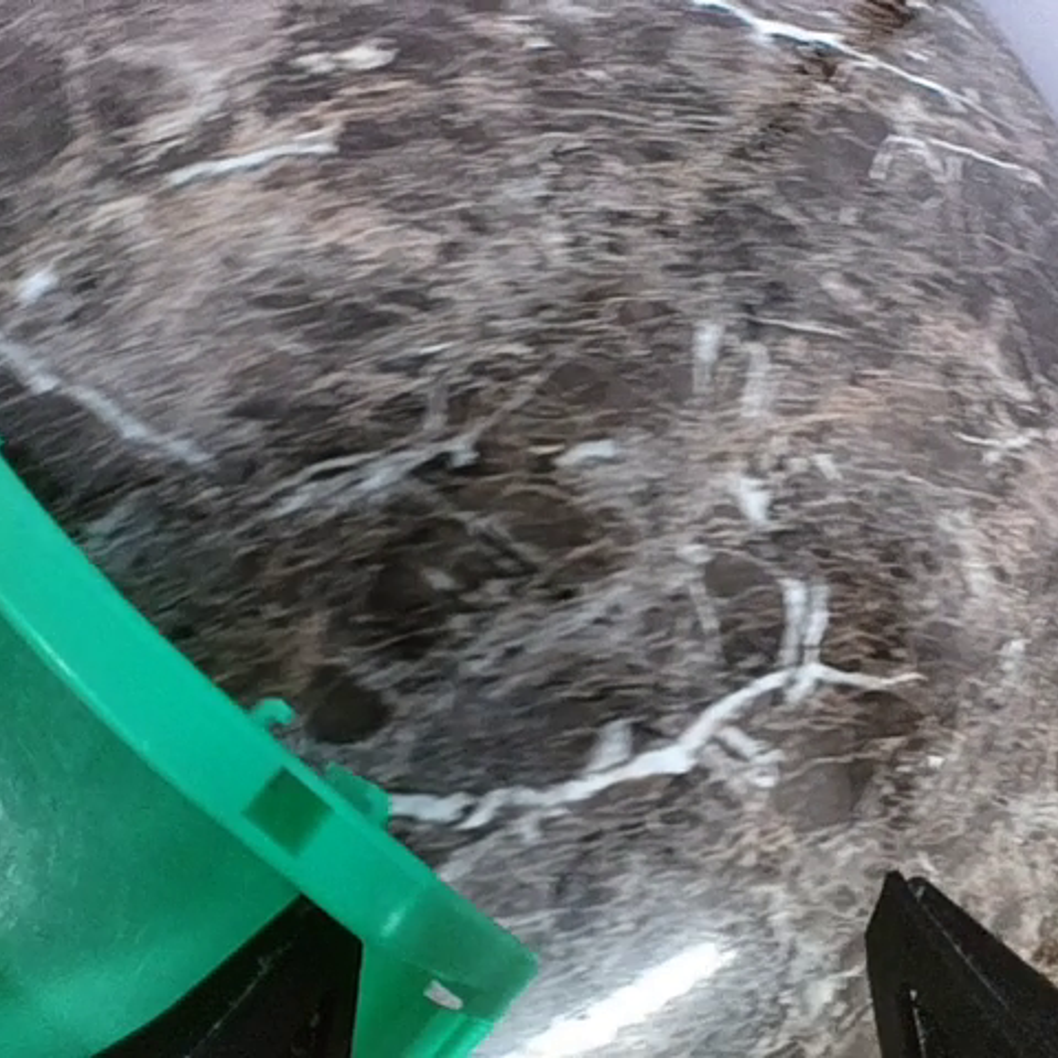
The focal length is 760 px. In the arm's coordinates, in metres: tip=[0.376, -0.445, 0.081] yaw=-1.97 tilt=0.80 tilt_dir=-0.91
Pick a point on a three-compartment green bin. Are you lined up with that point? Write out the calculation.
Three-compartment green bin: pixel (115, 825)
Going straight down, the gripper lands at: (482, 862)
Offset right in the picture ≈ -0.074 m
Offset up in the picture ≈ 0.007 m
Picture right, in the arm's axes = (cos(yaw), sin(yaw)) = (cos(-1.97), sin(-1.97)) = (-0.389, -0.921)
Picture up, in the arm's axes = (-sin(yaw), cos(yaw)) = (0.921, -0.389)
Move = offset right × picture right + offset up × picture up = -0.074 × (-0.389, -0.921) + 0.007 × (0.921, -0.389) = (0.035, 0.065) m
Goal = tip + move = (0.376, -0.445) + (0.035, 0.065) = (0.411, -0.380) m
Distance to move = √(0.035² + 0.065²) = 0.074 m
Lined up (within 0.02 m)? 0.074 ≥ 0.02, so no
